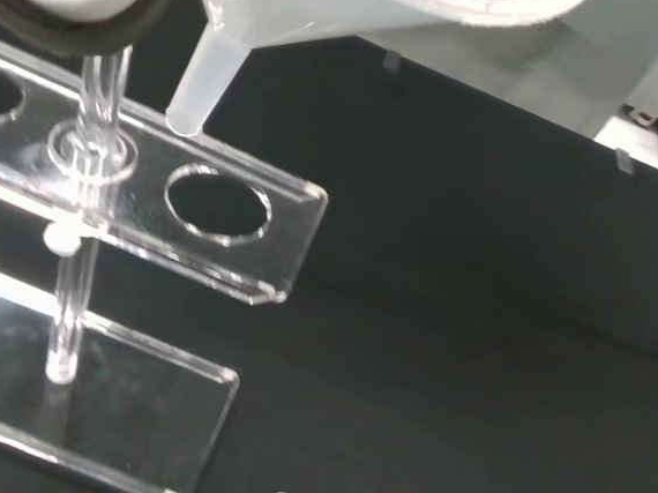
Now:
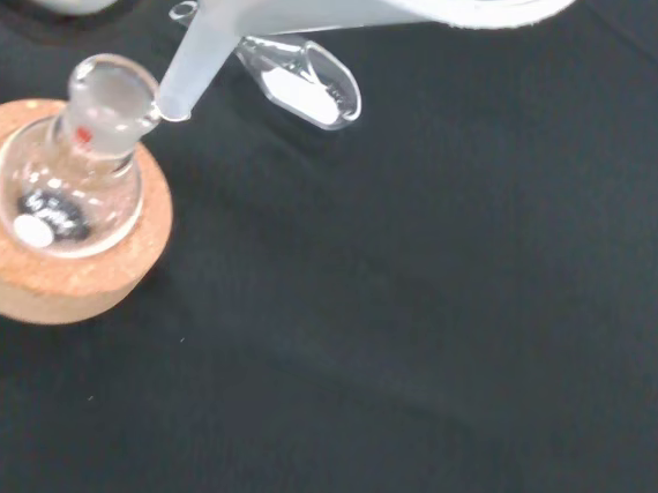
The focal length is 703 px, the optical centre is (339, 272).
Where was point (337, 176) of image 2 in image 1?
out of view
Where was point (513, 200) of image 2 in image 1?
out of view
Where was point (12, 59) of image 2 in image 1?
out of view
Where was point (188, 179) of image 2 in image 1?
out of view
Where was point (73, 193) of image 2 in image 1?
out of view
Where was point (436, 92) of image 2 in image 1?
out of view
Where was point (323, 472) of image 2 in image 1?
out of view
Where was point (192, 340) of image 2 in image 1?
out of view
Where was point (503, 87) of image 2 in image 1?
[589, 481]
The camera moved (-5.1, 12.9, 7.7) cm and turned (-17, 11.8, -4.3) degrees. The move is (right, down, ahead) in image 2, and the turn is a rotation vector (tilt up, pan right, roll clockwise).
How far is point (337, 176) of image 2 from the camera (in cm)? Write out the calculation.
Same point in image 1: out of view, so can't triangulate
Depth ≈ 37.5 cm
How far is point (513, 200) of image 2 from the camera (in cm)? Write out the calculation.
Same point in image 1: out of view, so can't triangulate
Depth ≈ 45.4 cm
